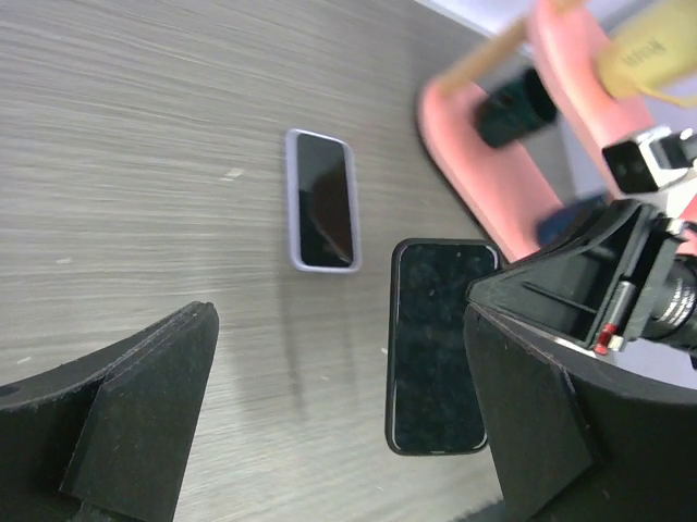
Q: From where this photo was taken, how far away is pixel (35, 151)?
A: Close to 32cm.
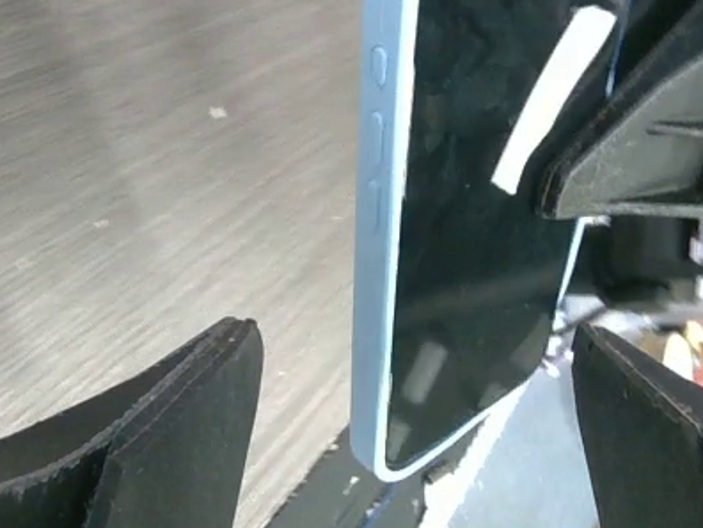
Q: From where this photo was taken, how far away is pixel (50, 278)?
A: Close to 28cm.
